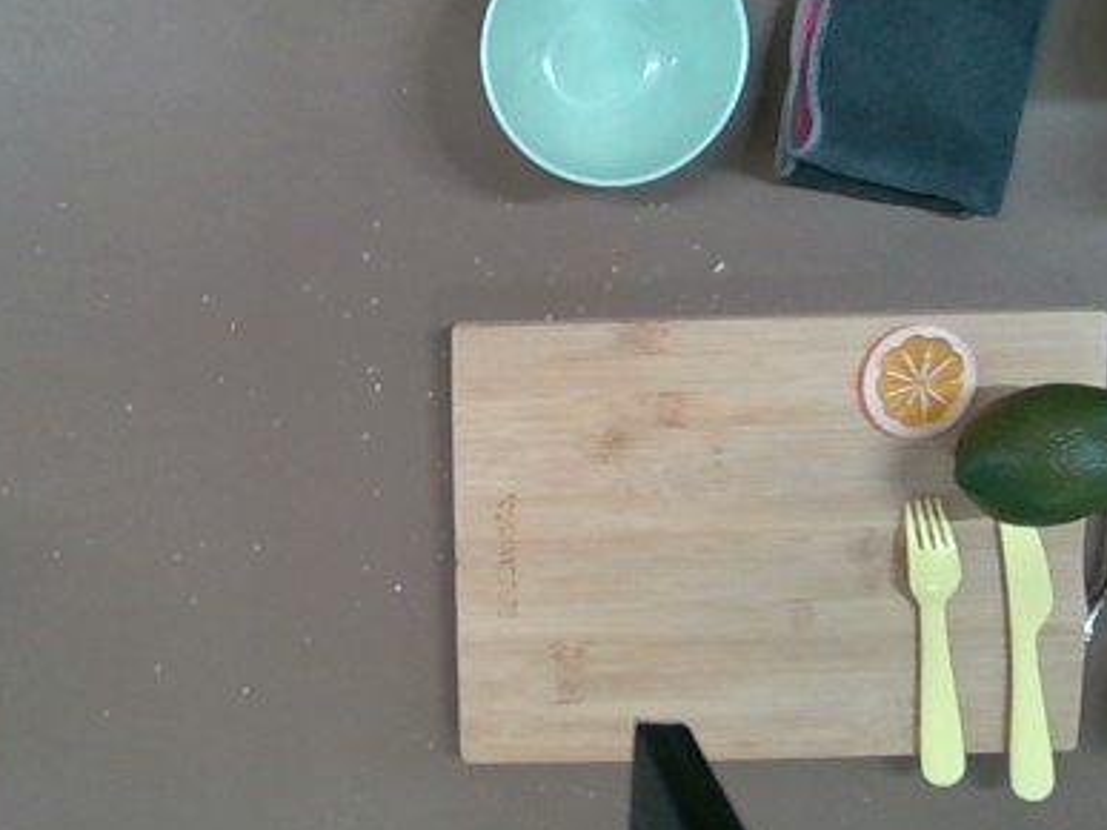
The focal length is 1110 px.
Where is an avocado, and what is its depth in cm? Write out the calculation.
Position in the image: (1054, 453)
Opposite edges: (1054, 384), (1054, 522)
Apparent span = 522 - 384 = 138 px
Physical span ≈ 6.4 cm
Depth = focal length * physical span / apparent span = 1110 * 6.4 / 138 = 51.5 cm
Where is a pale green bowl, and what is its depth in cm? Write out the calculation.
Position in the image: (616, 41)
Opposite edges: (481, 51), (748, 51)
Apparent span = 748 - 481 = 267 px
Physical span ≈ 11.9 cm
Depth = focal length * physical span / apparent span = 1110 * 11.9 / 267 = 49.5 cm
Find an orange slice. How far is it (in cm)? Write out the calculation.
Position in the image: (919, 367)
Opposite edges: (919, 324), (919, 436)
Apparent span = 436 - 324 = 112 px
Physical span ≈ 5.6 cm
Depth = focal length * physical span / apparent span = 1110 * 5.6 / 112 = 55.5 cm
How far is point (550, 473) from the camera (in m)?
0.57
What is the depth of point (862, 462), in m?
0.56
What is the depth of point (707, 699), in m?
0.58
